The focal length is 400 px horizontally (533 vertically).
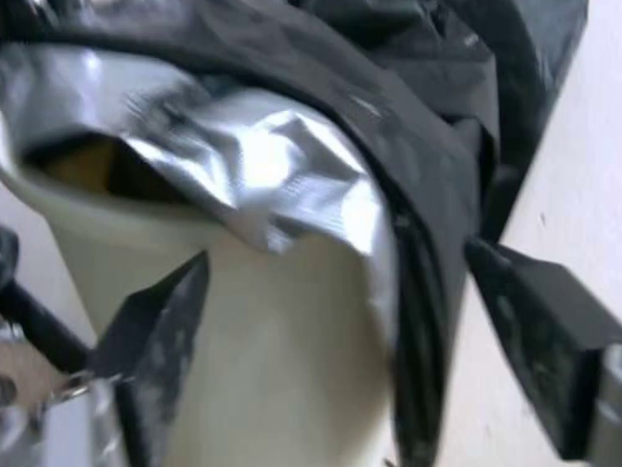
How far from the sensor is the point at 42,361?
0.623 m

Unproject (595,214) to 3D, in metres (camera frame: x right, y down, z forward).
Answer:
(0.280, -0.014, 0.396)

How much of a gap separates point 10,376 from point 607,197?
2.533 feet

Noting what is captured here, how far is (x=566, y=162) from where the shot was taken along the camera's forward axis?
401 millimetres

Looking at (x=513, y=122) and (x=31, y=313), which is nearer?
(x=513, y=122)

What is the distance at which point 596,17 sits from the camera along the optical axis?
384 millimetres

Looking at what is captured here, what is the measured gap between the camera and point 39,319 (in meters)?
0.650

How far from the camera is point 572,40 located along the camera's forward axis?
1.091ft

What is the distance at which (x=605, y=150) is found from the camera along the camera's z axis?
0.389 m

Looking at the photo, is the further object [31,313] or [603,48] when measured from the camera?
[31,313]

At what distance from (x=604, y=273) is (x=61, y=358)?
2.409 feet

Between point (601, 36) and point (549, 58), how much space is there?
0.096 meters

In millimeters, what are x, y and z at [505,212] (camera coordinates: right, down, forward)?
(170, -14, 351)

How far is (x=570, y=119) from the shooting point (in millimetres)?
397

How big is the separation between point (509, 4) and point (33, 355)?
2.397 feet

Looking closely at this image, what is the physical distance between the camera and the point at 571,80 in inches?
15.50

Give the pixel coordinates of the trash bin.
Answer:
(275, 390)
